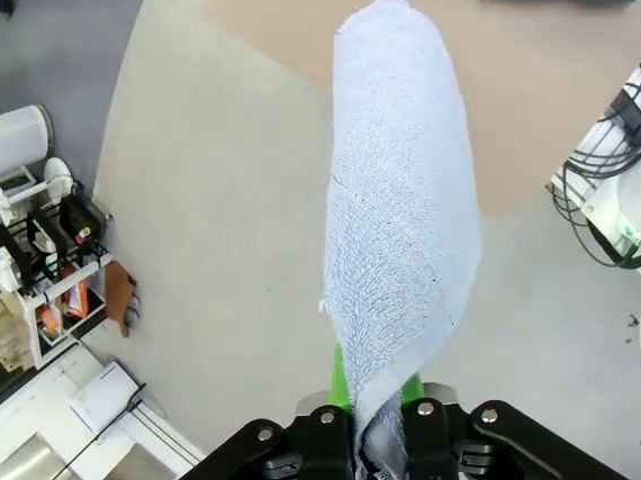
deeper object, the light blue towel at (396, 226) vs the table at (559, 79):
The table.
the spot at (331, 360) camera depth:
1.98 m.
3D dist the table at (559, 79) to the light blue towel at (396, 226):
0.44 m.
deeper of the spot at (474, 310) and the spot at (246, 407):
The spot at (246, 407).
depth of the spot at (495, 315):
1.46 m.
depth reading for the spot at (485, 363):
1.56 m.
